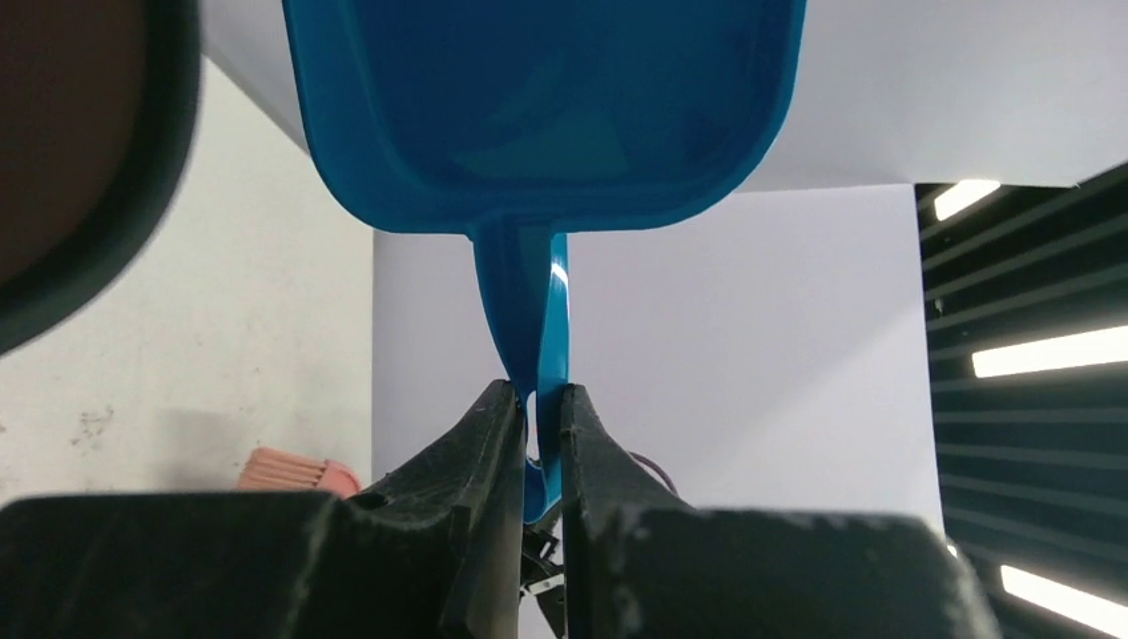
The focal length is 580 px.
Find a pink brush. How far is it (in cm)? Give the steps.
Pixel: (276, 471)
Edge pixels: (244, 467), (355, 476)
Span in pixels = √((355 − 244)² + (476 − 467)²) = 111 px
Physical span ≈ 9.4 cm
Distance = focal length × physical span ÷ span in pixels = 580 × 9.4 ÷ 111 = 49.1 cm
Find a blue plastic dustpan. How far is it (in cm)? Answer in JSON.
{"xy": [523, 120], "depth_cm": 13.5}
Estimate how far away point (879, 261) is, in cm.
95.4
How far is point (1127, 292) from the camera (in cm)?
161.5
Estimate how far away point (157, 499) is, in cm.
3.4
